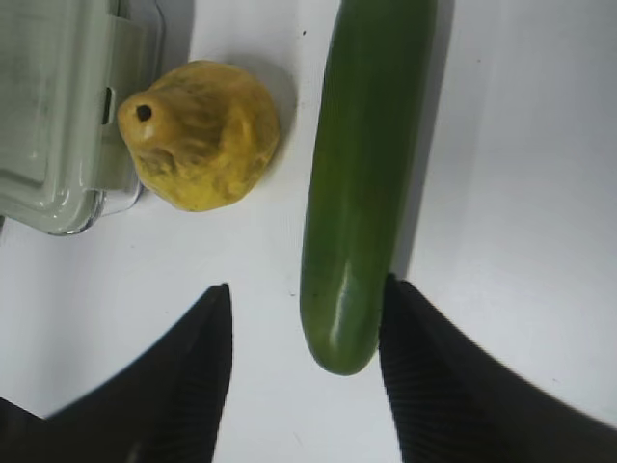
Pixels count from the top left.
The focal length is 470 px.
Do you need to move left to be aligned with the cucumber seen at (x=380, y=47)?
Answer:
no
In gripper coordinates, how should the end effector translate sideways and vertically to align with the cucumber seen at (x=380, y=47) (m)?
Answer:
Go 0.030 m right and 0.056 m up.
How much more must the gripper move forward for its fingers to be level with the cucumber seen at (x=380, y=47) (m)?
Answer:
Estimated 0.090 m.
